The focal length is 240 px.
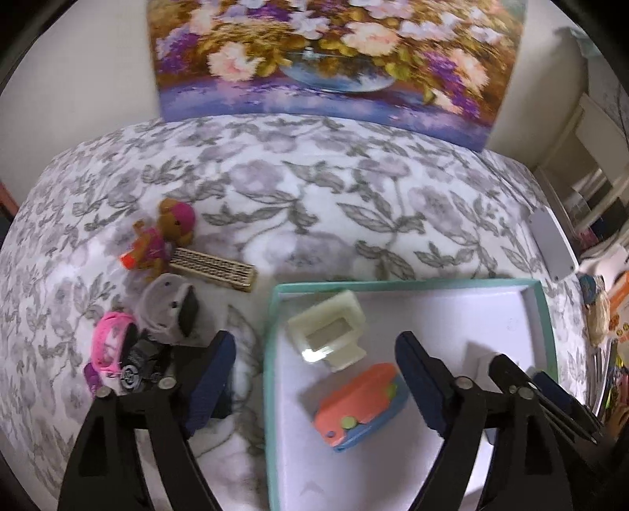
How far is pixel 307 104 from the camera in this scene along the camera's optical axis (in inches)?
12.19

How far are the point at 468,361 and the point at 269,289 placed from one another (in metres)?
0.190

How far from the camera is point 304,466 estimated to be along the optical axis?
0.136m

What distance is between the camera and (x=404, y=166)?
27.3 cm

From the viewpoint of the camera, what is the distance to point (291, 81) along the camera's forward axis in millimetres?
278

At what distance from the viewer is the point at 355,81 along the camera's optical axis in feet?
0.892

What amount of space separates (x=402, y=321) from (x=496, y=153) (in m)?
0.439

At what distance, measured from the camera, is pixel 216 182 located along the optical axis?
0.771ft

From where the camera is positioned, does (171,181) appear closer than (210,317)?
No

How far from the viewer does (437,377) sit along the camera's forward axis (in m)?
0.075

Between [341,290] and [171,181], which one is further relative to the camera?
[171,181]

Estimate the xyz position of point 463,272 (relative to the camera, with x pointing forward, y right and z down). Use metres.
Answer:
(0.217, 0.156, 0.003)

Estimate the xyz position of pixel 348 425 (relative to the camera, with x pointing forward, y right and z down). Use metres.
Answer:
(0.136, 0.023, 0.104)

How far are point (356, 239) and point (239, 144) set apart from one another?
8.14 inches

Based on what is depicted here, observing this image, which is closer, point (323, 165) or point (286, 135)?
point (323, 165)

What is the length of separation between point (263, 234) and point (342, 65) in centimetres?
27.6

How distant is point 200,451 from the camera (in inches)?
5.30

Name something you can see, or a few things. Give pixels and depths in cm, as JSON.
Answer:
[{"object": "coral-and-blue toy", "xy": [359, 404], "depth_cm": 14.1}, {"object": "floral cloth", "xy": [315, 189], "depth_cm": 24.8}, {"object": "teal-rimmed box", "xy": [271, 354], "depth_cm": 15.0}]
